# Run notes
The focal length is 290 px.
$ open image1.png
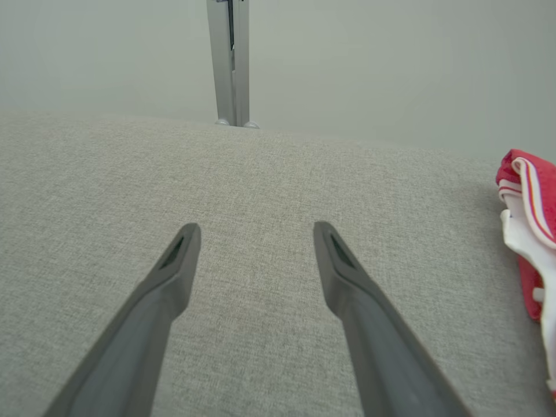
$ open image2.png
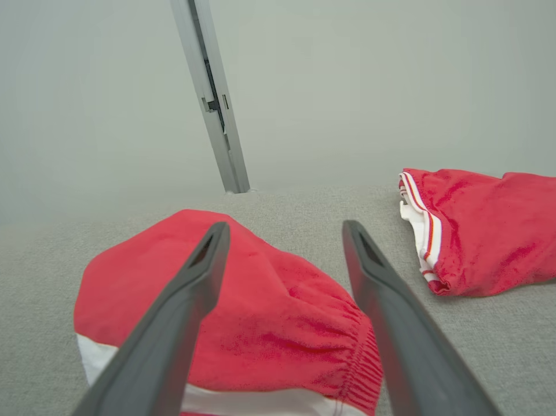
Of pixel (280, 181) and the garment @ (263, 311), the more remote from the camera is pixel (280, 181).
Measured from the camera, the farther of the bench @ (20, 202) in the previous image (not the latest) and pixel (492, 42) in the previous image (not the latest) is pixel (492, 42) in the previous image (not the latest).
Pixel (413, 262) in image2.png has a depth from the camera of 28.7 centimetres.
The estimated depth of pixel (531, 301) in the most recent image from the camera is 23.2 centimetres.
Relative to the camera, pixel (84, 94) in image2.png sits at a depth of 73.2 centimetres.
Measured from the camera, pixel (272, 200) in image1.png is 22.9 centimetres away.
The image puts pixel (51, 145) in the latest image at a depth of 81.3 centimetres.
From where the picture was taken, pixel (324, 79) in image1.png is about 56.3 centimetres away.
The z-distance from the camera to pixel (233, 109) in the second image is 71.8 centimetres.
